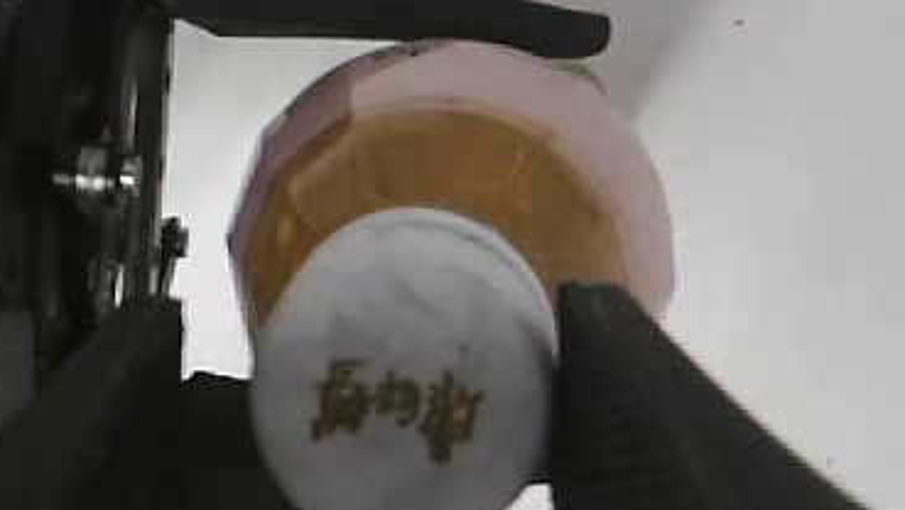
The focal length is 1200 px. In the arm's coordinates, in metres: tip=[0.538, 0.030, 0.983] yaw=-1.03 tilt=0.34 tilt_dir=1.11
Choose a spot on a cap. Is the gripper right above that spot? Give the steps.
Cap: at (403, 413)
Going straight down, the gripper lands at: (368, 382)
Error right in the picture: about 0.005 m
Error up in the picture: about 0.002 m
Picture right, in the arm's axes = (cos(yaw), sin(yaw)) = (cos(-1.03), sin(-1.03)) = (0.515, -0.857)
Picture up, in the arm's axes = (-sin(yaw), cos(yaw)) = (0.857, 0.515)
Move = error right * picture right + error up * picture up = 0.005 * (0.515, -0.857) + 0.002 * (0.857, 0.515) = (0.004, -0.003) m
Goal = tip + move = (0.538, 0.030) + (0.004, -0.003) = (0.542, 0.027) m
Distance to move = sqrt(0.004^2 + (-0.003)^2) = 0.005 m
Lined up (within 0.02 m)? 0.005 < 0.02, so yes
